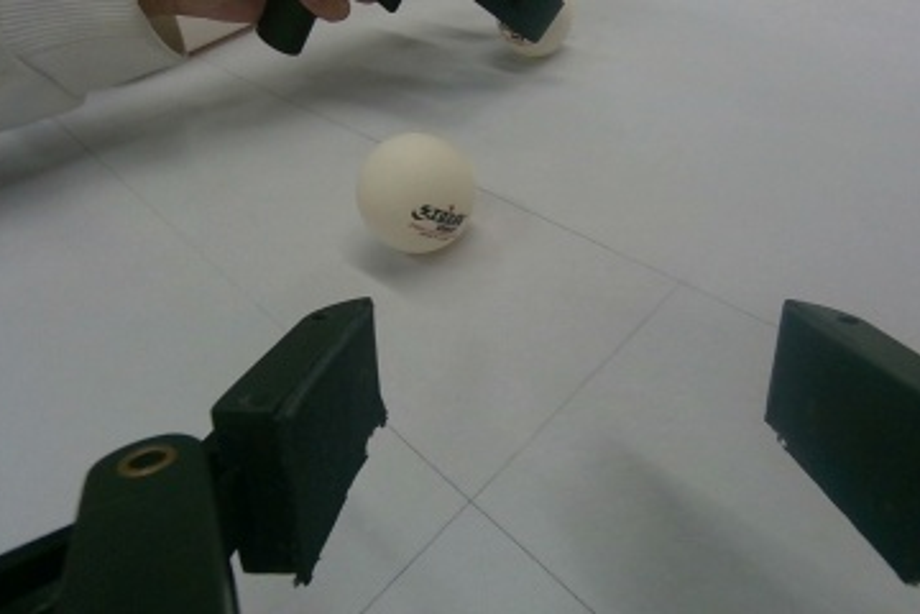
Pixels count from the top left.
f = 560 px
Input: How much is the width of the white ball at (417, 180)? In centimetres, please.
Output: 3.7 cm
